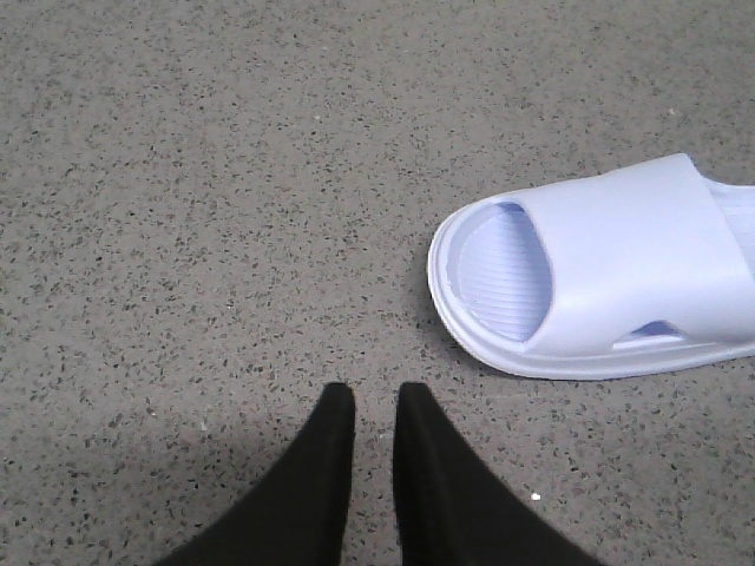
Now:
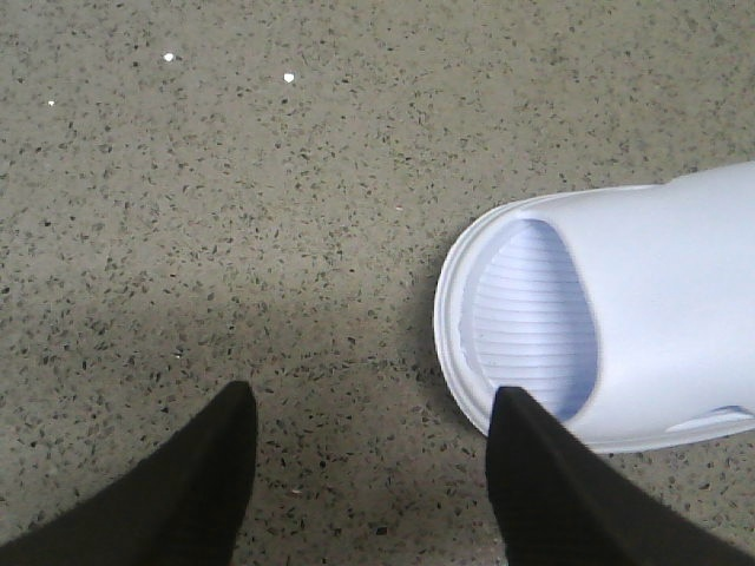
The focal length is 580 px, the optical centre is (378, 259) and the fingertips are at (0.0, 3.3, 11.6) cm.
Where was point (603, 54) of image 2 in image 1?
[563, 101]
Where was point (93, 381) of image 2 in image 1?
[164, 322]
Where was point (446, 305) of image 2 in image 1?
[437, 258]
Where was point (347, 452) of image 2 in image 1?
[360, 377]
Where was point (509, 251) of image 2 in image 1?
[487, 228]
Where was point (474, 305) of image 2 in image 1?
[459, 260]
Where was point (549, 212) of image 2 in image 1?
[517, 196]
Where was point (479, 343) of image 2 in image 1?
[463, 286]
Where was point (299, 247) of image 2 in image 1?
[323, 232]
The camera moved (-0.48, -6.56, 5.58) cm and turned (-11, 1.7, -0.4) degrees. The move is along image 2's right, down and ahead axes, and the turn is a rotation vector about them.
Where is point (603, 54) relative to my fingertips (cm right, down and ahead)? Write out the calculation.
Match in image 1: (563, 101)
Lens distortion: small
With the camera's turn undone = (563, 101) rotated by (11, -1.7, 0.4) degrees = (559, -23)
Shift in y = -23 - 54 = -77 px
Pixels from centre = -23 - 259 = -282 px
Depth = (focal length * move down - pixels from centre * move ahead) / shift = (580 * (-6.56) - (-282) * 5.58) / (-77) = (-3804.8 - (-1573.56)) / (-77) = -2231.24 / (-77) = 29.0 cm
Right of the camera ~ 11.1 cm
Down from the camera ~ -10.1 cm
Offset = (right, down, depth) - fingertips = (11.1, -10.1, 29.0) - (0.0, 3.3, 11.6) = (11.1, -13.4, 17.4) cm
If I closed now, would that point be between the fingertips? no
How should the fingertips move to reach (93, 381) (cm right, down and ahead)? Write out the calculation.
Match in image 1: (164, 322)
Lens distortion: small
With the camera's turn undone = (164, 322) rotated by (11, -1.7, 0.4) degrees = (145, 209)
Shift in y = 209 - 381 = -172 px
Pixels from centre = 209 - 259 = -50 px
Depth = (focal length * move down - pixels from centre * move ahead) / shift = (580 * (-6.56) - (-50) * 5.58) / (-172) = (-3804.8 - (-279)) / (-172) = -3525.8 / (-172) = 20.5 cm
Right of the camera ~ -9.9 cm
Down from the camera ~ 4.3 cm
Offset = (right, down, depth) - fingertips = (-9.9, 4.3, 20.5) - (0.0, 3.3, 11.6) = (-9.9, 1.0, 8.9) cm
If I closed now, would that point be between the fingertips? no
